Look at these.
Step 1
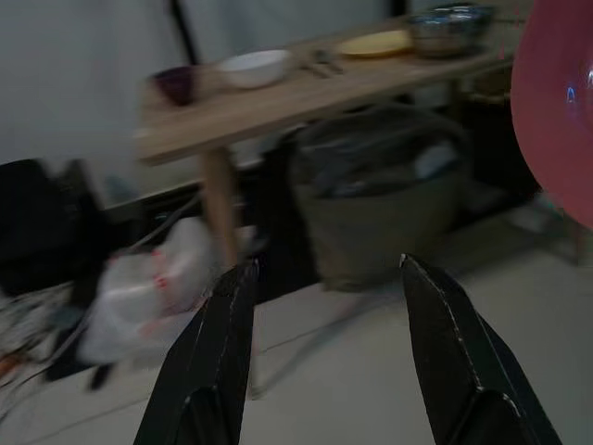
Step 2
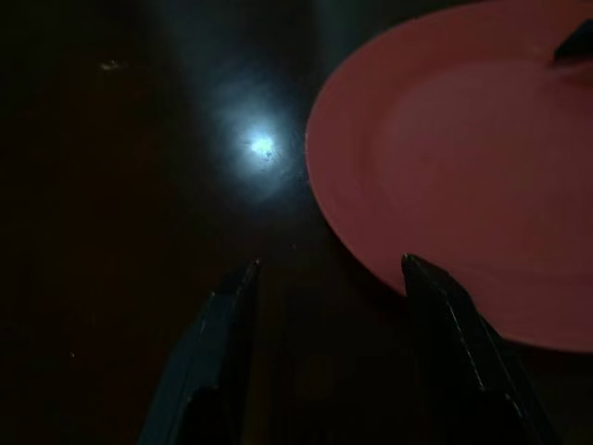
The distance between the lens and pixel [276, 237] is 6.3 inches.
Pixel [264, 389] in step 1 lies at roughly 36.6 inches from the camera.
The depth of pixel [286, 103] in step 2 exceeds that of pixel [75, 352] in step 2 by 2.9 inches.
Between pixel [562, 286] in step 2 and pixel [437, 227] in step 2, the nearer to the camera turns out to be pixel [562, 286] in step 2.
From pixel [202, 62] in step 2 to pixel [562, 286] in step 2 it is 9.5 inches.
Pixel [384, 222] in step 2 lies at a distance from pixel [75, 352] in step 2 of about 5.1 inches.
